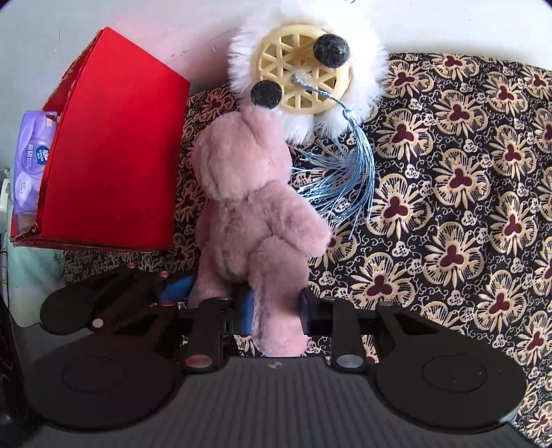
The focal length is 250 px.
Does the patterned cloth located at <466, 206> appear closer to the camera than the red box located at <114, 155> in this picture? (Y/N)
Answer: Y
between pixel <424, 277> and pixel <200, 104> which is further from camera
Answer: Pixel <200, 104>
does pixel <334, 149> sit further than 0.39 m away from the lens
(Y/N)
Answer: N
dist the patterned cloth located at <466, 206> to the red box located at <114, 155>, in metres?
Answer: 0.244 m
